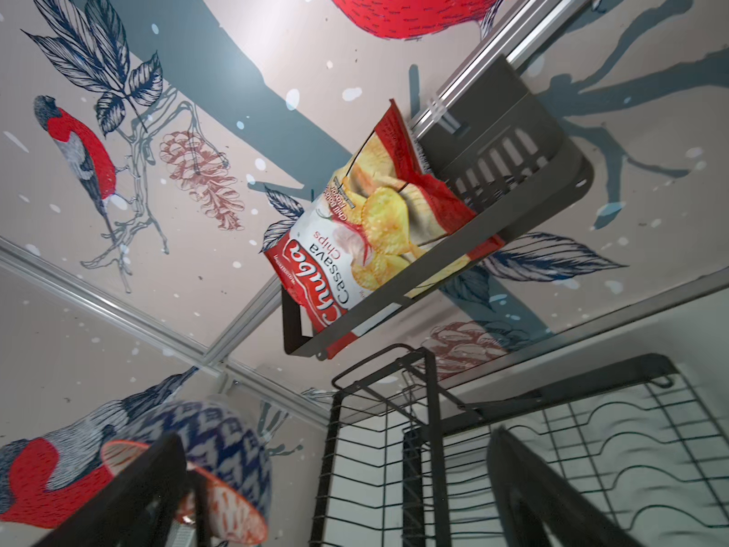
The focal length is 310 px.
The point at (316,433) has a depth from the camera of 89.5 cm.
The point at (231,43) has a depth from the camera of 34.9 cm.
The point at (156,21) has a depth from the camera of 33.9 cm.
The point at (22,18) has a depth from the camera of 34.3 cm.
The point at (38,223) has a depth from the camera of 54.7 cm.
